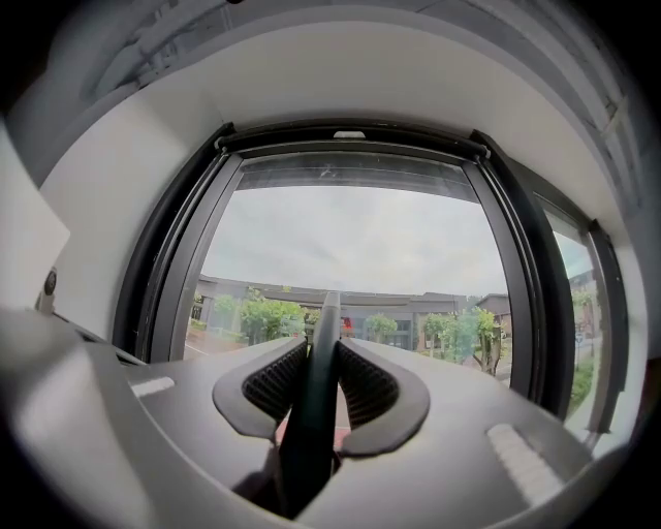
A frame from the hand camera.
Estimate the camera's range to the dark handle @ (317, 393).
It's about 68 millimetres away.
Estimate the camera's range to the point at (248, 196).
It's about 404 millimetres away.
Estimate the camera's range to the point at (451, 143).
It's about 292 millimetres away.
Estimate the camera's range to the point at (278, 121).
It's about 407 millimetres away.
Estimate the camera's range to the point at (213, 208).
It's about 369 millimetres away.
